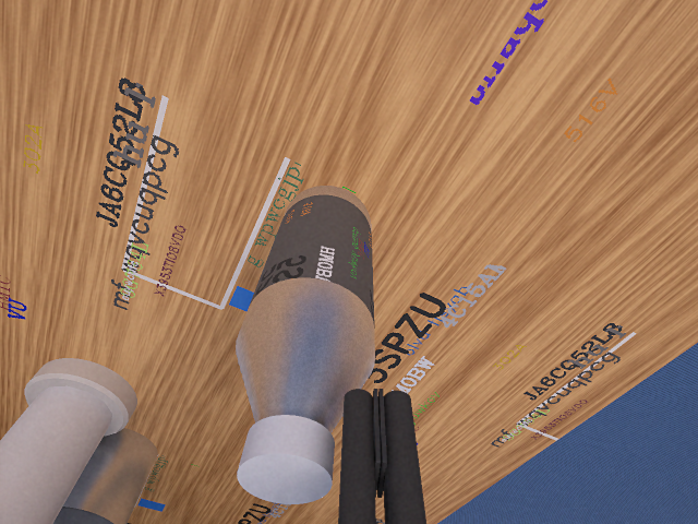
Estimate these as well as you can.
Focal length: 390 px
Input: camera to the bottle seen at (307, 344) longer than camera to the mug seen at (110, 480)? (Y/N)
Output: N
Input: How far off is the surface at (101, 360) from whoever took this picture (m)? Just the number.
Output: 0.346
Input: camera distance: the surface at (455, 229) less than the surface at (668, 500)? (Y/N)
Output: Y
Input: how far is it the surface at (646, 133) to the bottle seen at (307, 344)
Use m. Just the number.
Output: 0.229
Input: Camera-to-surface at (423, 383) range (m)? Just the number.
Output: 0.348
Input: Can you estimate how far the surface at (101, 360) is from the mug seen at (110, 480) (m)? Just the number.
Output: 0.117
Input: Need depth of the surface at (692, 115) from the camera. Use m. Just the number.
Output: 0.218
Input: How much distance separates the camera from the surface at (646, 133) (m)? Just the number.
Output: 0.224
